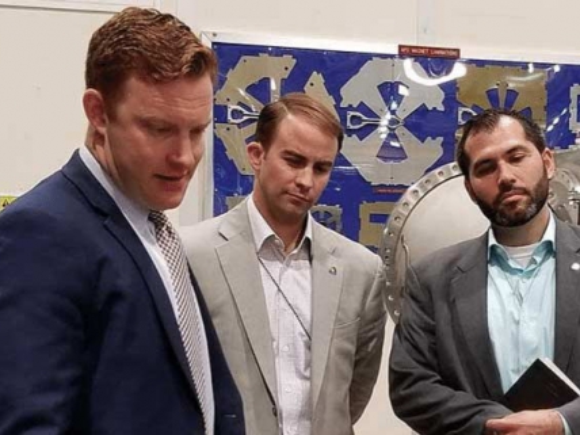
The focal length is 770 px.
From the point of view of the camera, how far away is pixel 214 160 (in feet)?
8.98

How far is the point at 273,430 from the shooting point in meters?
1.56

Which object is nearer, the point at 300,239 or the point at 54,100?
the point at 300,239

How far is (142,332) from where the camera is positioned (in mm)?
996

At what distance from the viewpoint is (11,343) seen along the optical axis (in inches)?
35.4

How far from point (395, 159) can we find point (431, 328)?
133cm

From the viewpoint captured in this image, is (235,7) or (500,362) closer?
(500,362)

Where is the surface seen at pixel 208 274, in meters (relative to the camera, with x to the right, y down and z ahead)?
(-0.16, 0.12, 1.61)

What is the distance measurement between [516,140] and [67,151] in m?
1.68

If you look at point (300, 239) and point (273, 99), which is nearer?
point (300, 239)

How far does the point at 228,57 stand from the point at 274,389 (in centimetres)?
149

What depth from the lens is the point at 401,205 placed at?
2110 millimetres

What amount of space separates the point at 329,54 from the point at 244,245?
1.32m

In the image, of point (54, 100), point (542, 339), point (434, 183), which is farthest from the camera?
point (54, 100)

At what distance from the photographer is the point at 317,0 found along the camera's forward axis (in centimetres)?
276

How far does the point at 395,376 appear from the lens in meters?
1.58

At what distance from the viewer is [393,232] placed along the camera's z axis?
2.11 meters

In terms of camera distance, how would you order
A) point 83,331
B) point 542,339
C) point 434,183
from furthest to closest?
1. point 434,183
2. point 542,339
3. point 83,331

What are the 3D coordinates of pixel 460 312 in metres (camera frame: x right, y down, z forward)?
(0.35, 0.19, 1.54)

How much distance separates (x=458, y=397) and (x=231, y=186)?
147 centimetres

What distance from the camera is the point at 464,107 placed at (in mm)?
2837

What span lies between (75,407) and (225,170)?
6.00 feet

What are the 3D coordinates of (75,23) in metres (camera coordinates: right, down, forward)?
(-0.71, -0.65, 2.68)
